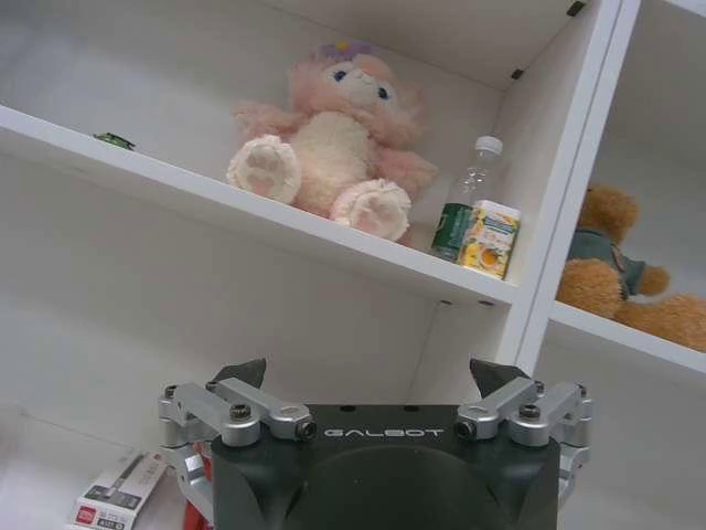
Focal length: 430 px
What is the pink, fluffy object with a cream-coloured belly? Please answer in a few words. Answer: A plush toy
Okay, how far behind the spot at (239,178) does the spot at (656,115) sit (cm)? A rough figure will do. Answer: 19
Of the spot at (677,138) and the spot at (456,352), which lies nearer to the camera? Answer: spot at (456,352)
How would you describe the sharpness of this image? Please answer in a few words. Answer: Slightly soft, but objects are recognisable
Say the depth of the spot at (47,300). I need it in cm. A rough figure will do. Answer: 59
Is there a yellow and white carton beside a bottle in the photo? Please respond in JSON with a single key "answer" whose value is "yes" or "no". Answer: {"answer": "yes"}
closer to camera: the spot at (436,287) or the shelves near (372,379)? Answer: spot at (436,287)
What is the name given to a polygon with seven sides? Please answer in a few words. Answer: A heptagon
